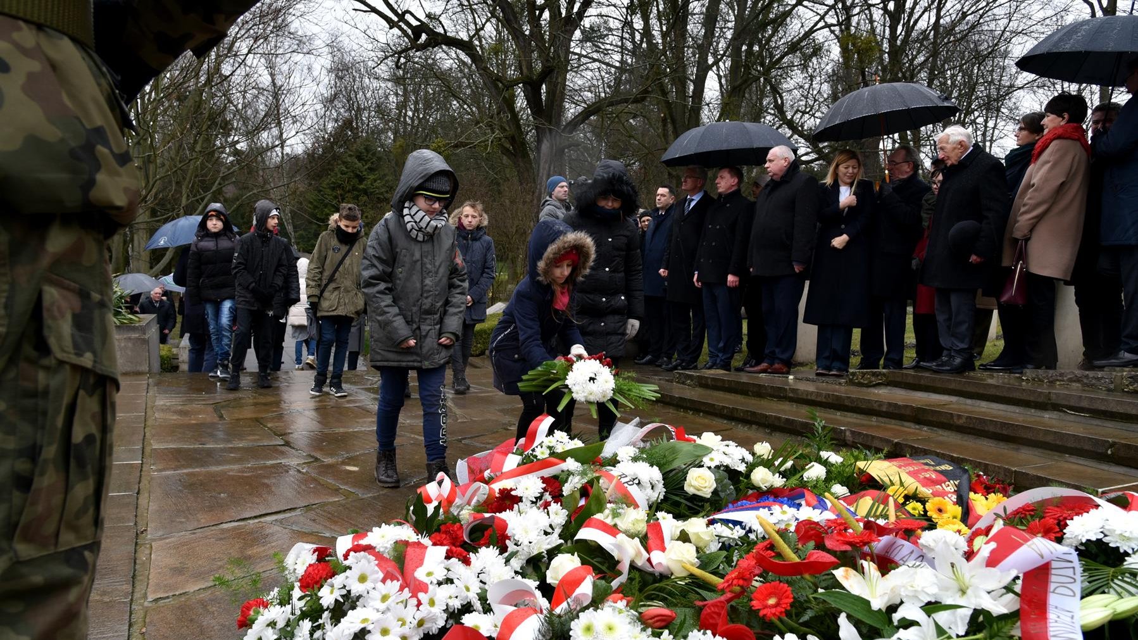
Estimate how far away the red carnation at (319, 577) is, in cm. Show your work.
Endpoints: (298, 586), (333, 568)
True size ≈ 10.5 cm
Size in the image = √((333 − 298)² + (586 − 568)²) = 39 px
Focal length ≈ 890 px
Distance = focal length × true size / size in the image = 890 × 10.5 / 39 = 239.6 cm
